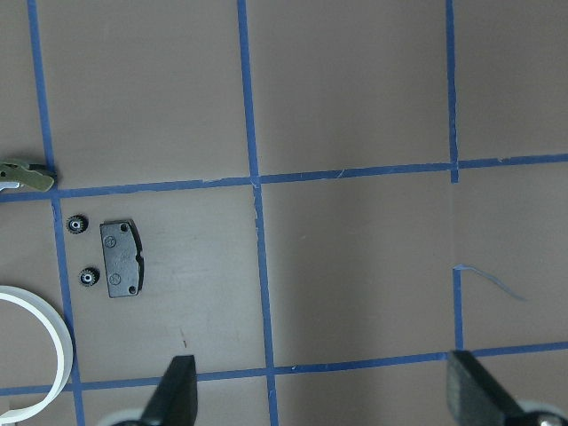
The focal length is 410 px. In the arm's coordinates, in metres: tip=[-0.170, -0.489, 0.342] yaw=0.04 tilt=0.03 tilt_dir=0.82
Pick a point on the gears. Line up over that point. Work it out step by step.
Gears: pixel (76, 226)
Where the gripper would land: (290, 238)
Error right in the picture ≈ -0.254 m
Error up in the picture ≈ 0.018 m
Picture right, in the arm's axes = (cos(yaw), sin(yaw)) = (cos(0.04), sin(0.04)) = (0.999, 0.040)
Picture up, in the arm's axes = (-sin(yaw), cos(yaw)) = (-0.040, 0.999)
Move = error right × picture right + error up × picture up = -0.254 × (0.999, 0.040) + 0.018 × (-0.040, 0.999) = (-0.254, 0.008) m
Target = tip + move = (-0.170, -0.489) + (-0.254, 0.008) = (-0.424, -0.481) m
Length of the move = √((-0.254)² + 0.008²) = 0.254 m
Lined up to begin with (within 0.02 m)? 0.254 ≥ 0.02, so no
